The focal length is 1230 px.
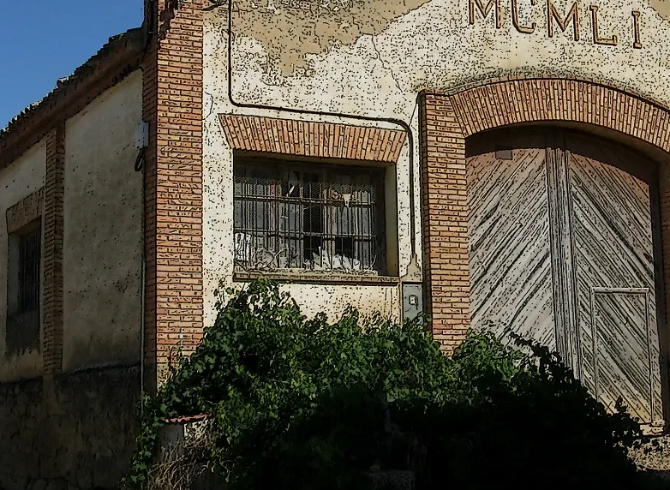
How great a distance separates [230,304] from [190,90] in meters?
1.98

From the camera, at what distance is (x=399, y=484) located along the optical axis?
8483 mm

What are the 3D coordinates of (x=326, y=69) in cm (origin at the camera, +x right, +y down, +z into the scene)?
(-9, -170, 1190)

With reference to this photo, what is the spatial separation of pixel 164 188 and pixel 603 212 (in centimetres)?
496

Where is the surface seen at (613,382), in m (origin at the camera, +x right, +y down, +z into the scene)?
(3.02, 1.50, 13.17)

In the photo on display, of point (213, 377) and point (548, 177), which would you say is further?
point (548, 177)

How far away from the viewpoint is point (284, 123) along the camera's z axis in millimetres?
11663

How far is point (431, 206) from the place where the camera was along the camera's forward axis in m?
12.1

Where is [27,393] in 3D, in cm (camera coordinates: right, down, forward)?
(-347, 168, 1451)

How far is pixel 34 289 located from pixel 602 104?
7262 millimetres

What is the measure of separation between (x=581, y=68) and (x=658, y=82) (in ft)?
3.35

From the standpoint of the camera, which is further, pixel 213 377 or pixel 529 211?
pixel 529 211

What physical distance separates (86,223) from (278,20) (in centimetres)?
301

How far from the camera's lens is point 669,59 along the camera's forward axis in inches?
529

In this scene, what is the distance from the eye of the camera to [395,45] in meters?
12.2

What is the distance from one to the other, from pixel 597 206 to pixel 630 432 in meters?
3.89

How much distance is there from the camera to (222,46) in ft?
37.9

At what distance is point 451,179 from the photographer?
12.3 metres

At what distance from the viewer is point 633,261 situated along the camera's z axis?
44.0 ft

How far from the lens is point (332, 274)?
1176 cm
